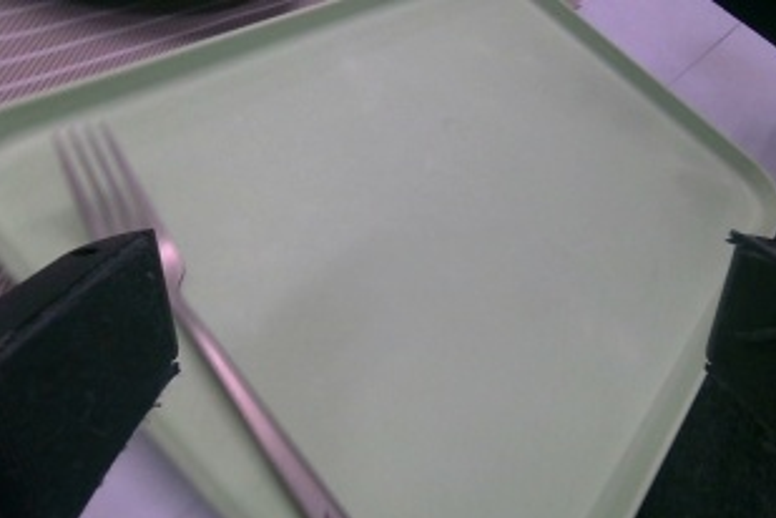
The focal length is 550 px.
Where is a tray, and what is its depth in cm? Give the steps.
Pixel: (475, 237)
Endpoints: (223, 34), (637, 510)
Size in pixels = √((637 - 223)² + (510 - 34)²) = 631 px
Physical size ≈ 27.1 cm
Depth = focal length × physical size / size in pixels = 550 × 27.1 / 631 = 23.6 cm
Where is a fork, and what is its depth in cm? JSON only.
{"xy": [219, 368], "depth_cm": 18.6}
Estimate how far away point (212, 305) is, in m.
0.197
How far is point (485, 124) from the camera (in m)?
0.303
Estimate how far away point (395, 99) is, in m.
0.288
